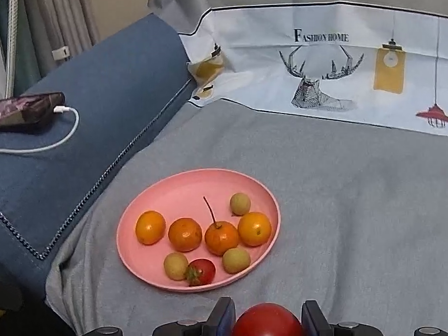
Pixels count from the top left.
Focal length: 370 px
- Would a hand coming straight in from the left edge of the frame pass the phone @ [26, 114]'s horizontal position before reaching the small red tomato @ [200, 273]'s? Return JSON.
- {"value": "yes"}
- When a scanner sweeps this picture from top to bottom, does it reach the small red tomato @ [200, 273] later than the phone? Return JSON.
- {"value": "yes"}
- Which vertical line of a 3x3 composition grid lies closer to the phone: left or right? Return JSON.
- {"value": "left"}
- Turn the image upside down: which of the phone or the small red tomato @ [200, 273] would now appear higher? Return JSON.
- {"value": "the small red tomato"}
